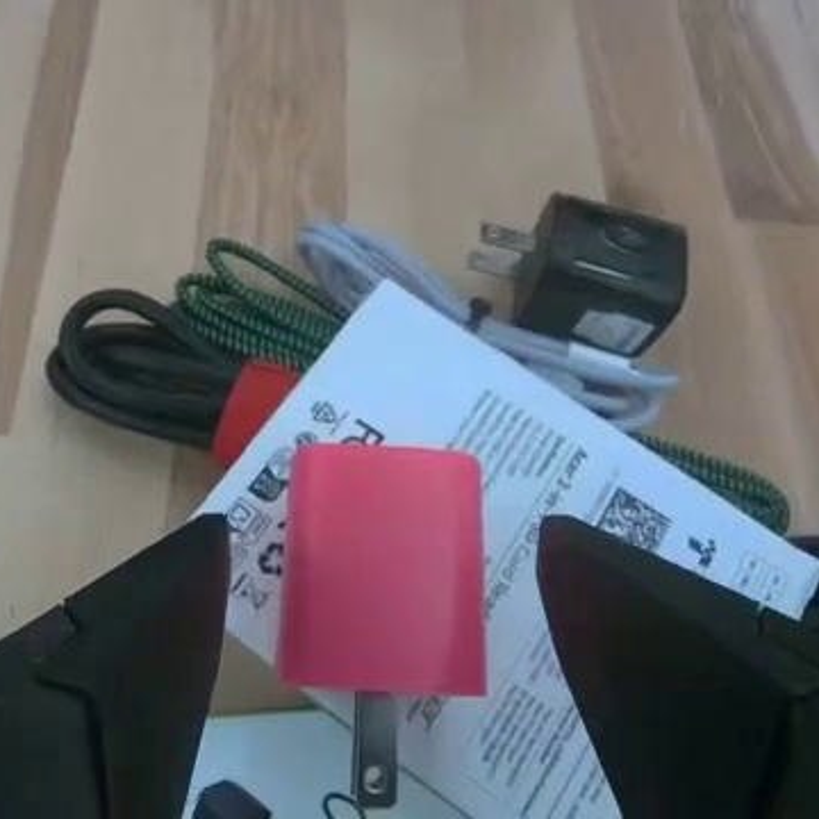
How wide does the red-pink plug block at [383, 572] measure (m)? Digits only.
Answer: 0.031
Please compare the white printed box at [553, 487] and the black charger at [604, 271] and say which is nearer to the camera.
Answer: white printed box
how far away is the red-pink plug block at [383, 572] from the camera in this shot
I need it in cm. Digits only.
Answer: 11.3
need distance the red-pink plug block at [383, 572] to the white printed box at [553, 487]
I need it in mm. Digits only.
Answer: 58
